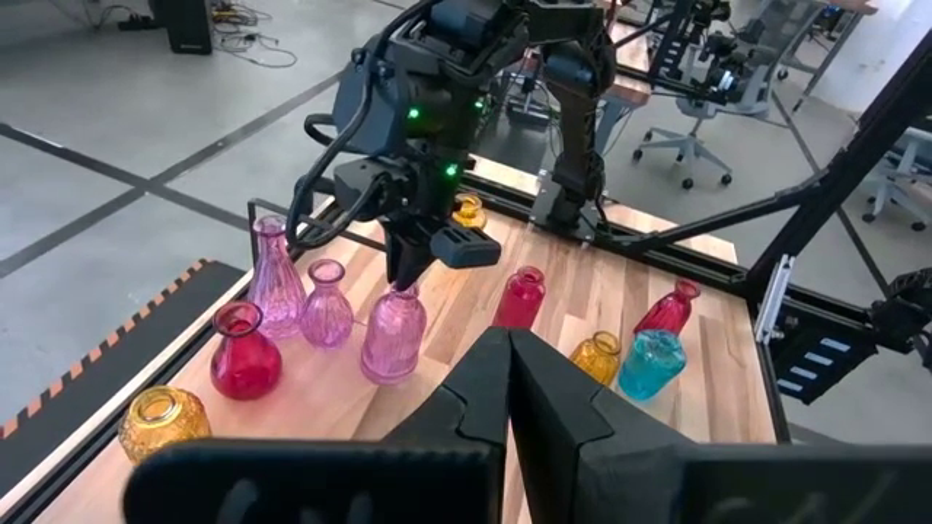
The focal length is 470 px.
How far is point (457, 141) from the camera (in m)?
0.389
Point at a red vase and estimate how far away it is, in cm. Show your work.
Position in the image: (522, 296)
Edge pixels: (504, 292), (540, 305)
Size in the image = √((540 − 504)² + (305 − 292)²) = 38 px
True size ≈ 4.7 cm
Distance = focal length × true size / size in the image = 470 × 4.7 / 38 = 58.1 cm
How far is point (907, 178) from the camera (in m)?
3.271
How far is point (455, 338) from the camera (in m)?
0.658
